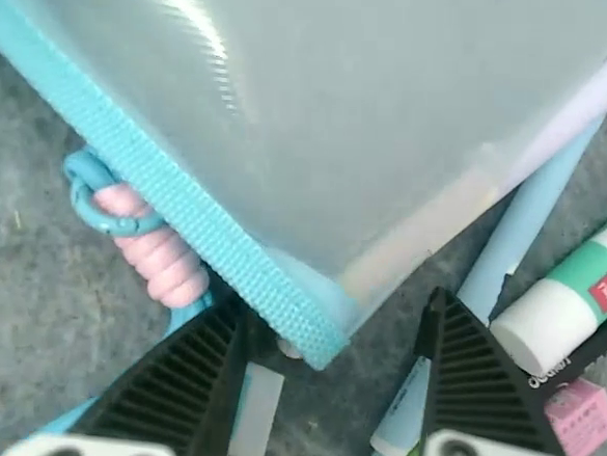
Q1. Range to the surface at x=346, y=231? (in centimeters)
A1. Maybe 13.0 cm.

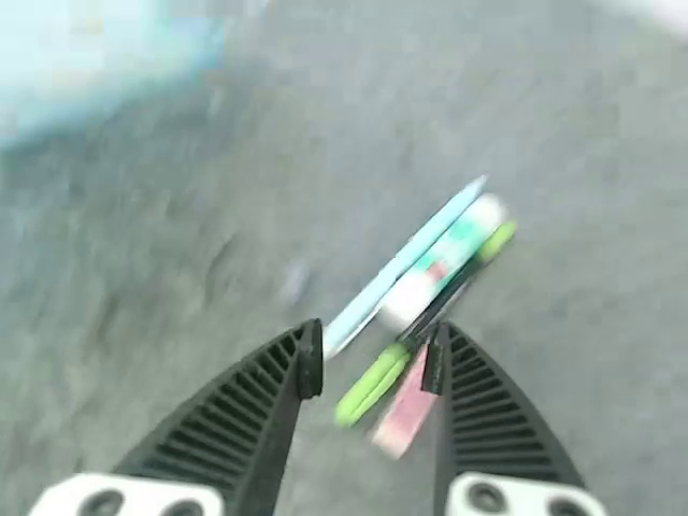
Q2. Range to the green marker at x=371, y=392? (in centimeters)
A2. Maybe 22.8 cm.

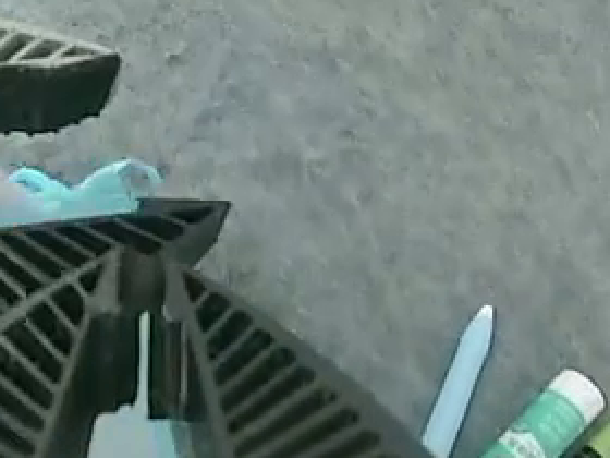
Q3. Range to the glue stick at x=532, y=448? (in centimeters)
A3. Maybe 37.2 cm.

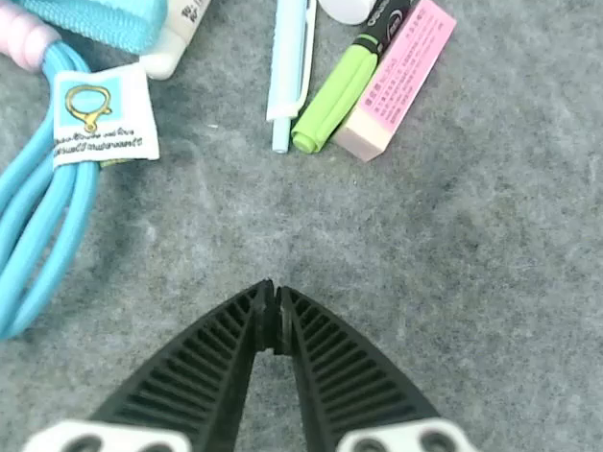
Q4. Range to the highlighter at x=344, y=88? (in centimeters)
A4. Maybe 14.3 cm.

